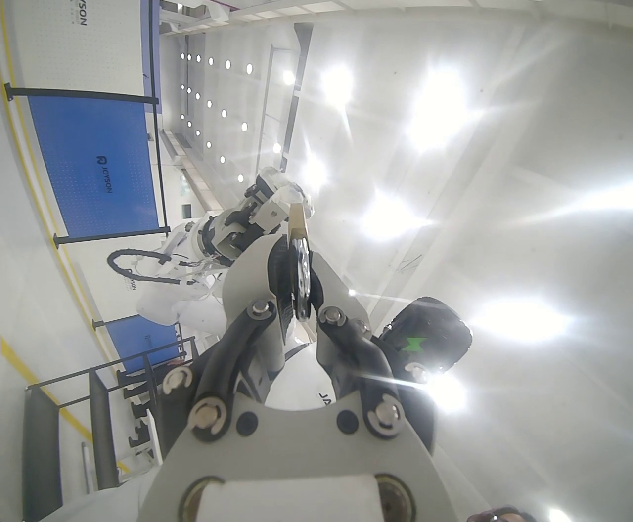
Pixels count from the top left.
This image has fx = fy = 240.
[request] Give me the depth of the padlock at (x=298, y=276). Answer in feet. Number only.
[reply] 0.4
[request] Quick one: the point at (x=416, y=383) nearer the lens than the point at (x=125, y=302)?
[reply] yes
[request] Is the point at (x=239, y=327) farther from the camera than the point at (x=83, y=180)?
[reply] no
